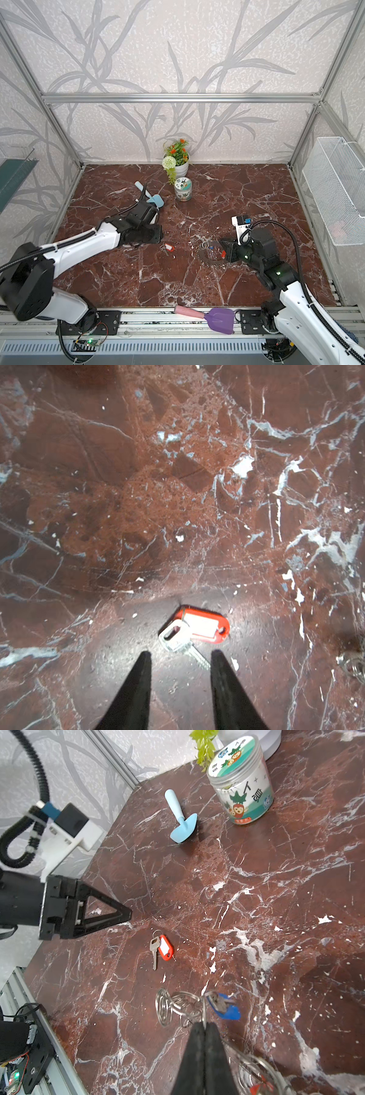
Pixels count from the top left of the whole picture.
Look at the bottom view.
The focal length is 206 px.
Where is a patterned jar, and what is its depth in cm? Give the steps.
Position in the image: (243, 790)
Endpoints: (214, 790), (268, 772)
Apparent span = √((268 − 214)² + (790 − 772)²) = 57 px
True span ≈ 8.3 cm
Distance from the camera = focal length × true span / apparent span = 206 × 8.3 / 57 = 30.0 cm
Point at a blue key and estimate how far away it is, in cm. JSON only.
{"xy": [228, 1010], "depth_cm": 23.9}
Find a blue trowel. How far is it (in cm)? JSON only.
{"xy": [181, 818], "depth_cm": 45.9}
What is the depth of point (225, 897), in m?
0.31
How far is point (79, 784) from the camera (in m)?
0.69
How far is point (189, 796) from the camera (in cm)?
50.9
